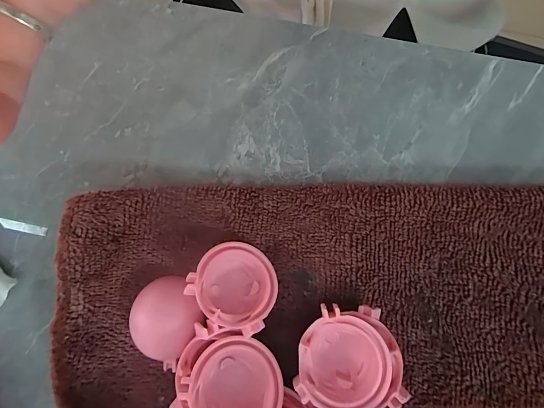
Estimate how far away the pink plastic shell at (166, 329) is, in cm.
12.0
